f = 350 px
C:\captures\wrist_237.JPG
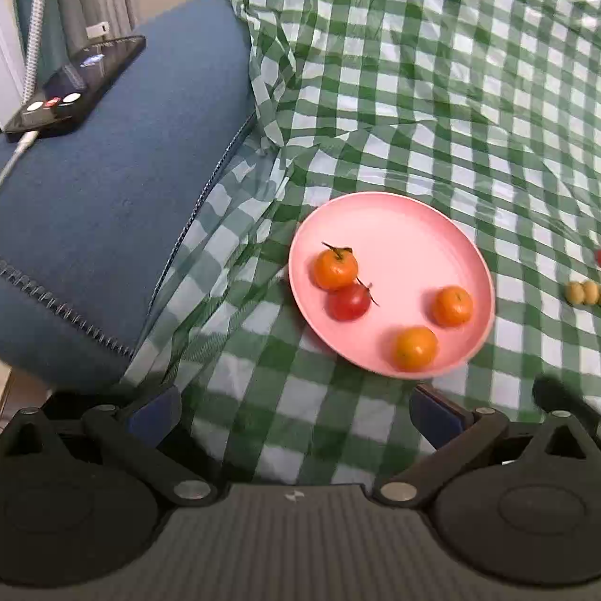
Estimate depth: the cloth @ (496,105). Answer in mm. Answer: Close to 441mm.
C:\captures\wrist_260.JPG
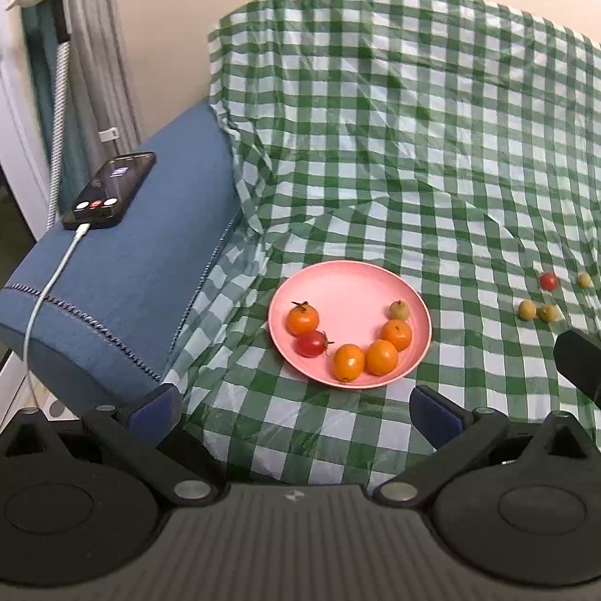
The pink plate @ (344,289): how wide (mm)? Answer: I'd estimate 198mm.
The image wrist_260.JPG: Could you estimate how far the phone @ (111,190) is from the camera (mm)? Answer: The phone @ (111,190) sits about 357mm away.
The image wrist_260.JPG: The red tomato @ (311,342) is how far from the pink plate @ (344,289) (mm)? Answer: Straight line: 110mm.
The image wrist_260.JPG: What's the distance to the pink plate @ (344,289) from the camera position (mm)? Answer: It's roughly 470mm from the lens.
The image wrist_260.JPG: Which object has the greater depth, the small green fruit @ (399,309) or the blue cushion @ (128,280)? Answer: The small green fruit.
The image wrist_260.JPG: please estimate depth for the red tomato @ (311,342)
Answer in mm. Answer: Around 394mm.
